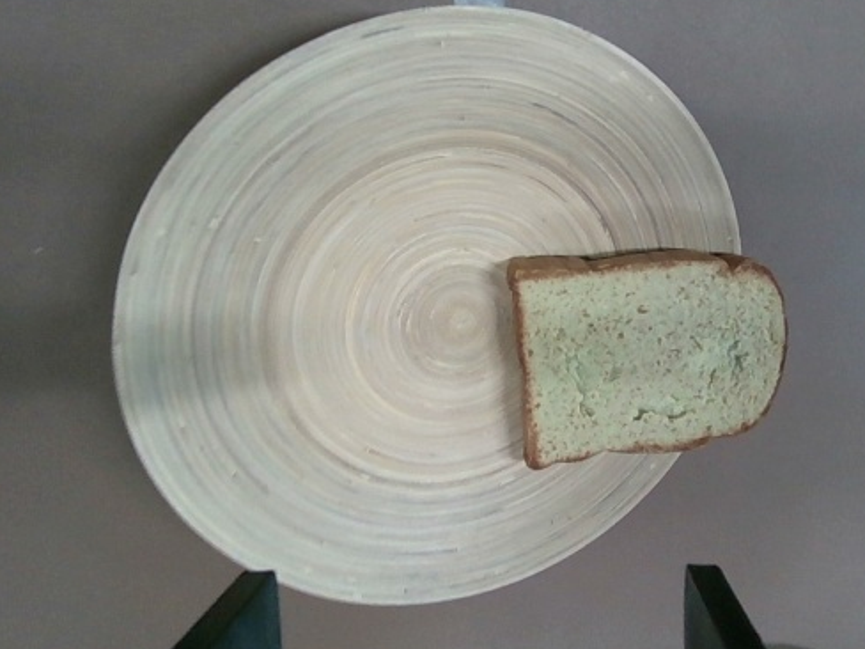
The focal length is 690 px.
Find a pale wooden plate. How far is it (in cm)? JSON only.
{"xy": [311, 334], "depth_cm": 32.5}
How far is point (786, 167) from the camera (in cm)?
40.2
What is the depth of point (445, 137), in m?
0.307
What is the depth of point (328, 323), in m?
0.327
